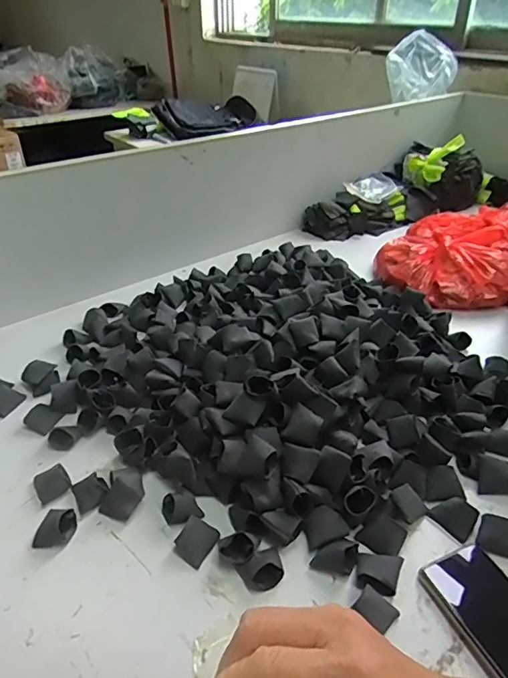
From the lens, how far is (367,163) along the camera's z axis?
121.6 cm

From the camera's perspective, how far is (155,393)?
2.159 ft

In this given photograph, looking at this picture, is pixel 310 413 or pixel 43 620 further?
pixel 310 413

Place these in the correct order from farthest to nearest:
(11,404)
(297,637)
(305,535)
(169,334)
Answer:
1. (169,334)
2. (11,404)
3. (305,535)
4. (297,637)

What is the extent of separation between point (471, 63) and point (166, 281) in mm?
1006

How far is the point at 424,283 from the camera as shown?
913 mm

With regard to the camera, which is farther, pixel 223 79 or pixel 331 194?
pixel 223 79

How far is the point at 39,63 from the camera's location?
2.41 meters

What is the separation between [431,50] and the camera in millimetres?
1227

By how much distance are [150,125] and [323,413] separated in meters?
1.71

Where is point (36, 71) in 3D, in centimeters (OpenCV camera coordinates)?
(-105.2, -129.4, 239.7)

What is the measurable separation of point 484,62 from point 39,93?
198.7 centimetres

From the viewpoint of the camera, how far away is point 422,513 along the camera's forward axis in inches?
21.10

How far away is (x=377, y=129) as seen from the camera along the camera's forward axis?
121.2cm

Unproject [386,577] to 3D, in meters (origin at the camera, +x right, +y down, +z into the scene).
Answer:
(0.126, 0.225, 0.469)

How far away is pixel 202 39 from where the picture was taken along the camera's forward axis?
7.453 ft

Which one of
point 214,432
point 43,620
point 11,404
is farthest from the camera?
point 11,404

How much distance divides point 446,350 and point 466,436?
0.18 meters

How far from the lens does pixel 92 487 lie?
21.57 inches

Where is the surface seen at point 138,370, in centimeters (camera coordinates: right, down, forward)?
(-16.4, 4.4, 70.7)

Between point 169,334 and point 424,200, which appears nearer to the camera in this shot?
point 169,334

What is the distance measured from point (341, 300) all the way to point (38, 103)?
7.335ft

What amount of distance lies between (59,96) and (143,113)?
2.463 ft
